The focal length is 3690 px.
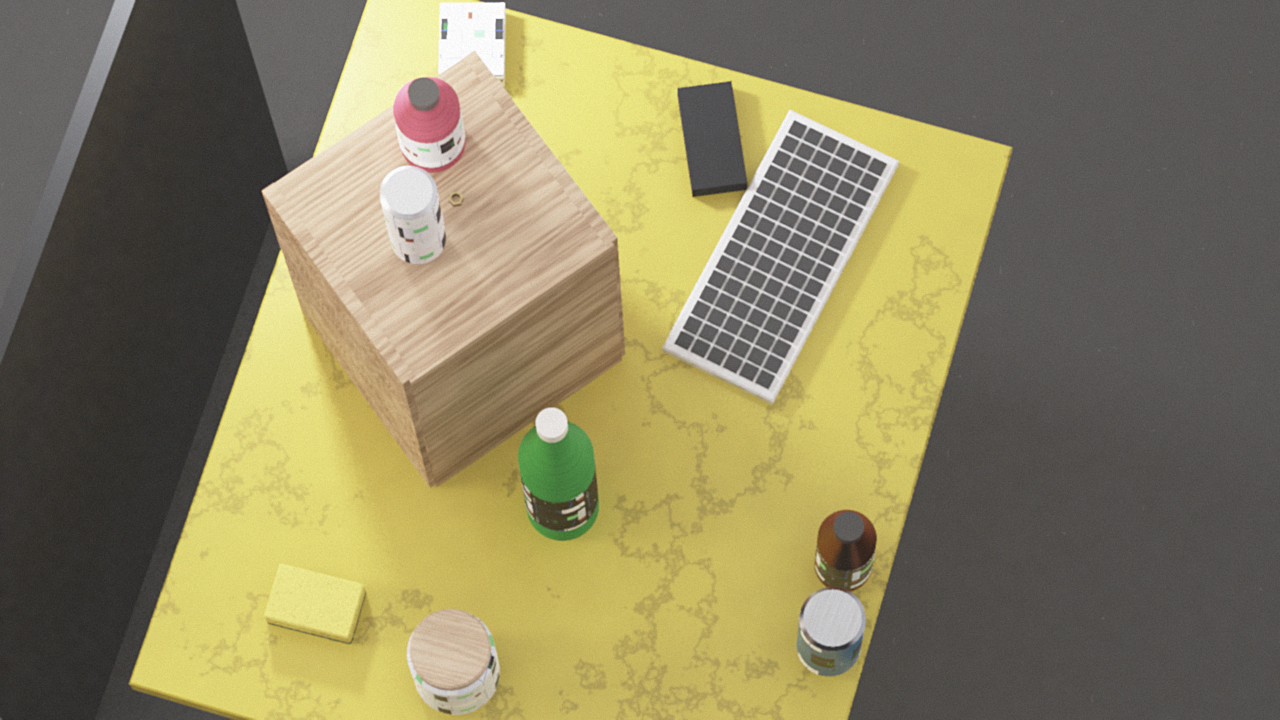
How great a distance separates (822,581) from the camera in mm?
3799

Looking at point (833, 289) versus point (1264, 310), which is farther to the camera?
point (1264, 310)

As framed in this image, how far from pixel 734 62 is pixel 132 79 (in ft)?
3.74

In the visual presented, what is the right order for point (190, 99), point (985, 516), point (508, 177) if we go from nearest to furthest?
1. point (508, 177)
2. point (190, 99)
3. point (985, 516)

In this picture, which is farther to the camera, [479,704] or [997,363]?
[997,363]

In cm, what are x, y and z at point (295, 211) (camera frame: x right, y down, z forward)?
(-33.2, -14.3, 355.0)

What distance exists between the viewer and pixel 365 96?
3.98 m

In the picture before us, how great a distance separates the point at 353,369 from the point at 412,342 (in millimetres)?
305

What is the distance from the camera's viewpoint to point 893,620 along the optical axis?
4.60 m

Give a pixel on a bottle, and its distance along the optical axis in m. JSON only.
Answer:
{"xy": [845, 550], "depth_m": 3.688}

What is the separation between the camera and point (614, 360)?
3.87 meters

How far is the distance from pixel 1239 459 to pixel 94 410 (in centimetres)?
146.4

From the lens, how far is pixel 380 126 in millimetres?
3576

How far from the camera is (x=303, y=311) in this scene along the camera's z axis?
3890mm

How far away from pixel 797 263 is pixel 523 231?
0.45 metres

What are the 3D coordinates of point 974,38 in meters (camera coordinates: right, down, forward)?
(0.439, -0.422, 4.836)

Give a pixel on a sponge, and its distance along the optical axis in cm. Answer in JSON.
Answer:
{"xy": [315, 604], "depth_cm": 377.9}

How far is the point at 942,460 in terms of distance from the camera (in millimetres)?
4662

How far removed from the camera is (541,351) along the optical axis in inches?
144.72
